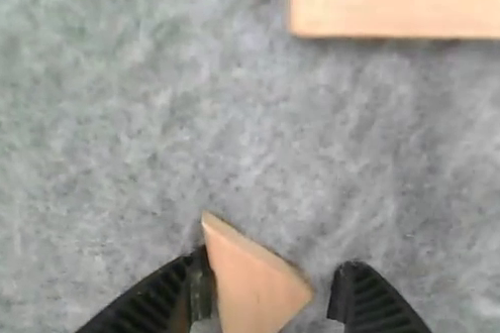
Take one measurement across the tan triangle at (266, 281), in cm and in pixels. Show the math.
Real span ≈ 2.1 cm
Opposite edges: (216, 291), (300, 276)
Apparent span = √((300 − 216)² + (291 − 276)²) = 85 px
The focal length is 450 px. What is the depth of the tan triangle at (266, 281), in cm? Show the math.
Depth = focal length × real span ÷ apparent span = 450 × 2.1 ÷ 85 = 11.1 cm
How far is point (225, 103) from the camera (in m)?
0.10
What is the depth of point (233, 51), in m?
0.09
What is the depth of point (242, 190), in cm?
10.7
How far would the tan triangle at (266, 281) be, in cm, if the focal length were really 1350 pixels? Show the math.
Depth = focal length × real span ÷ apparent span = 1350 × 2.1 ÷ 85 = 33.4 cm
